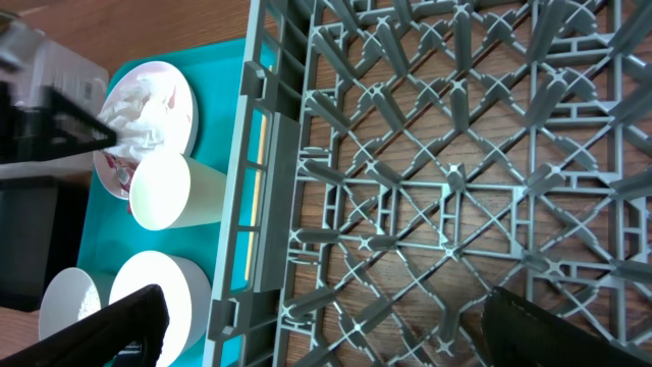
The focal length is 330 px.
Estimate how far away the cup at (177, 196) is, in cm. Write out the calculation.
Actual span ≈ 6.7 cm
Opposite edges: (177, 153), (177, 226)
Span in the image = 226 − 153 = 73 px
Depth = focal length × actual span ÷ span in the image = 330 × 6.7 ÷ 73 = 30.3 cm
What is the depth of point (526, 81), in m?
0.265
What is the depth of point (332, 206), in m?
0.312
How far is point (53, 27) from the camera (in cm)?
61.8
